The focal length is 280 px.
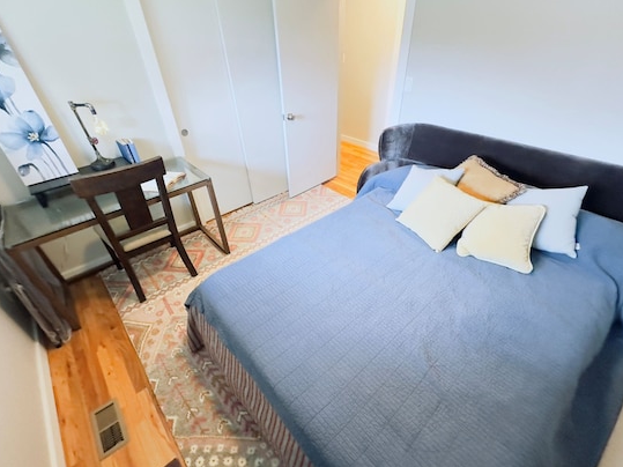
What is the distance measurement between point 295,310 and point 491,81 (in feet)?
6.21

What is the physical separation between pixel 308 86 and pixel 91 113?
1.73m

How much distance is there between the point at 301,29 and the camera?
240 cm

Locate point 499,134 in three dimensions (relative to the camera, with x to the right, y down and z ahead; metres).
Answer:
(1.27, -0.66, 1.91)

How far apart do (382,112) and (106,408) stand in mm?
4003

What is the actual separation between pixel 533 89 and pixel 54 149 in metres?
2.96

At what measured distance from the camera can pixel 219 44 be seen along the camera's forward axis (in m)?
2.18

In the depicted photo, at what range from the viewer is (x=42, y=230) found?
1.56 meters

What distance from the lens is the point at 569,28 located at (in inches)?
58.6

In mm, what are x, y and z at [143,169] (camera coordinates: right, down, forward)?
(-965, -367, 1626)

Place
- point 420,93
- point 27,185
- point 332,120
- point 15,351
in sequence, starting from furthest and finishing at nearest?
1. point 332,120
2. point 420,93
3. point 27,185
4. point 15,351

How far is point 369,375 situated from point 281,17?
2575 mm

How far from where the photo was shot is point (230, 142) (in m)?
2.57

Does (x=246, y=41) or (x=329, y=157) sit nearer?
(x=246, y=41)

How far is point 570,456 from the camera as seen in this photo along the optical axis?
40.4 inches

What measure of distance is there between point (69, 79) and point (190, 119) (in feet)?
2.43

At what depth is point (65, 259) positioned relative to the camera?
2101mm

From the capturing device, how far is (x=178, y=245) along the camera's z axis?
2022mm

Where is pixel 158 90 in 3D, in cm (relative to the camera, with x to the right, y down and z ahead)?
(-109, -102, 203)

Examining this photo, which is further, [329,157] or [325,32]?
[329,157]

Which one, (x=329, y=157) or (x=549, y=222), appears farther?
(x=329, y=157)

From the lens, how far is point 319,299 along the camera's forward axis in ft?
4.22

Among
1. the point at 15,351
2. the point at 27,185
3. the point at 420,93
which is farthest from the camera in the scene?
the point at 420,93
